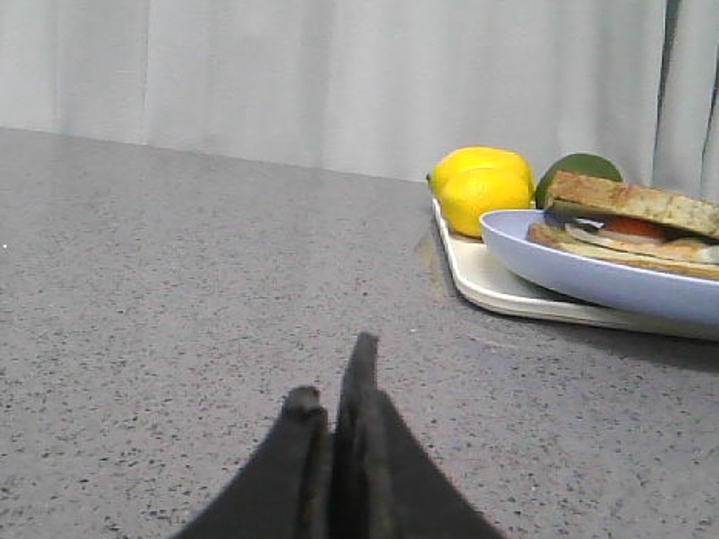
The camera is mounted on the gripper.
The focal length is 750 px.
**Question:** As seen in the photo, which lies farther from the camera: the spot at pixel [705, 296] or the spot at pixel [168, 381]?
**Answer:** the spot at pixel [705, 296]

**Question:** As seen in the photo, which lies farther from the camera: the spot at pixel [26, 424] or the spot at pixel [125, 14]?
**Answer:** the spot at pixel [125, 14]

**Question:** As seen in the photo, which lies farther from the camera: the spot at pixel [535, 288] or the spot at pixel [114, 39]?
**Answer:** the spot at pixel [114, 39]

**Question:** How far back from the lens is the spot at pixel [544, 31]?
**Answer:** 74.5 cm

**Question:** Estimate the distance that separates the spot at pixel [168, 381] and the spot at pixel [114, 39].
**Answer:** 52.4 cm

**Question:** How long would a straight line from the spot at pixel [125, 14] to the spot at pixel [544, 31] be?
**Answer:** 41.0 cm

